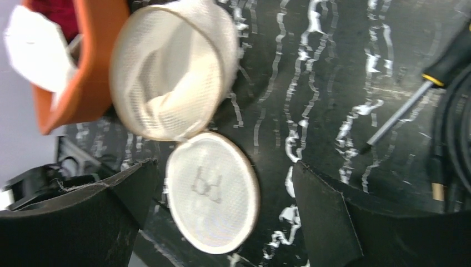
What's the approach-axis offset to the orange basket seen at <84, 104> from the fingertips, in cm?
22.7cm
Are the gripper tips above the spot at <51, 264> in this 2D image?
yes
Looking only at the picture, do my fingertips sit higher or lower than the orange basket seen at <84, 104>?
lower
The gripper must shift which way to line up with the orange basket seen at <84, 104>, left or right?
left
